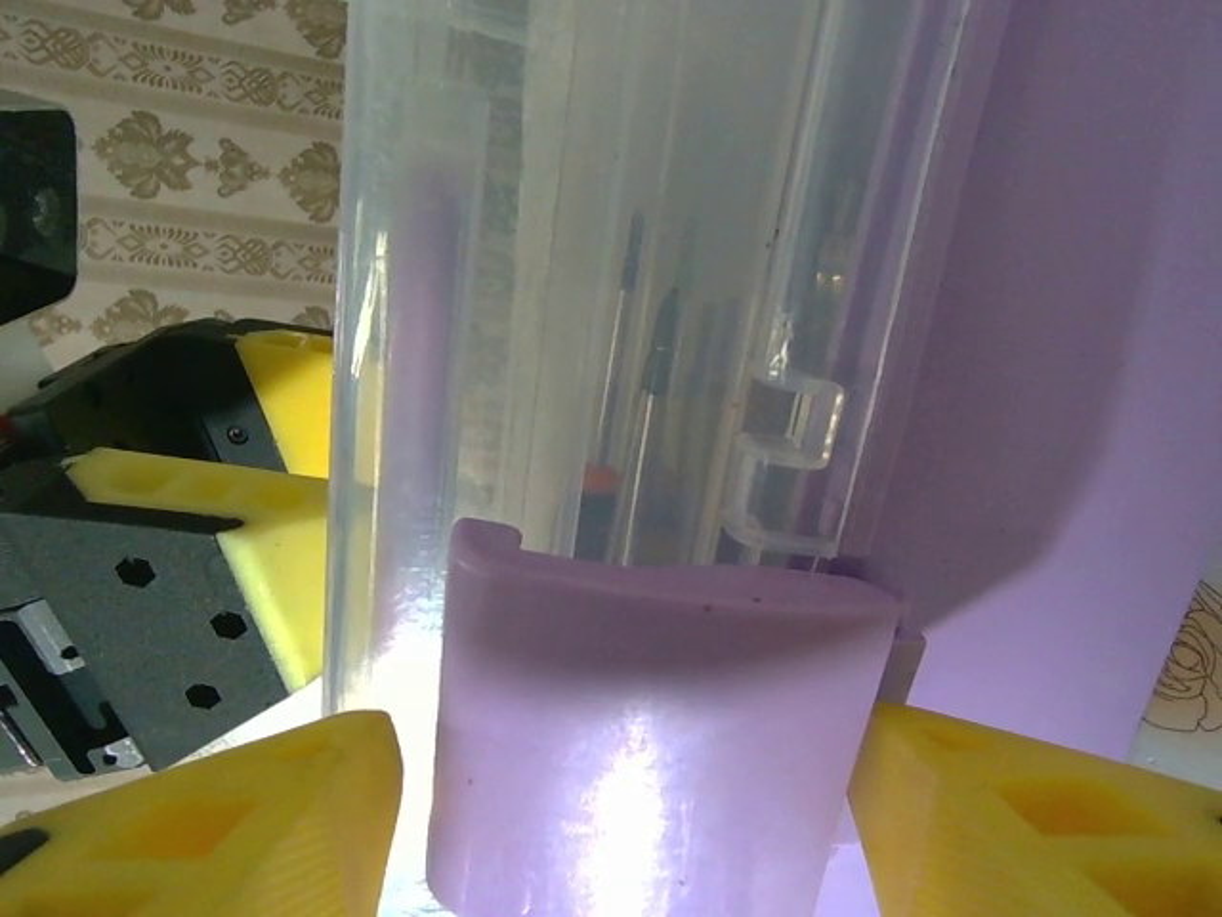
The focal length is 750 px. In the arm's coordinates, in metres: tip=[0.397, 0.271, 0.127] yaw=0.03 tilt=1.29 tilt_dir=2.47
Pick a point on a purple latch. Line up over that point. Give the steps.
Purple latch: at (657, 728)
Where the gripper would land: (626, 742)
Offset right in the image ≈ 0.015 m
Offset up in the image ≈ 0.004 m
Image right, in the arm's axes = (cos(yaw), sin(yaw)) = (cos(0.03), sin(0.03)) = (1.000, 0.030)
Image up, in the arm's axes = (-sin(yaw), cos(yaw)) = (-0.030, 1.000)
Move = offset right * image right + offset up * image up = 0.015 * (1.000, 0.030) + 0.004 * (-0.030, 1.000) = (0.015, 0.004) m
Goal = tip + move = (0.397, 0.271) + (0.015, 0.004) = (0.412, 0.275) m
Length of the move = sqrt(0.015^2 + 0.004^2) = 0.016 m
Lined up already (within 0.02 m)? 0.016 < 0.02, so yes
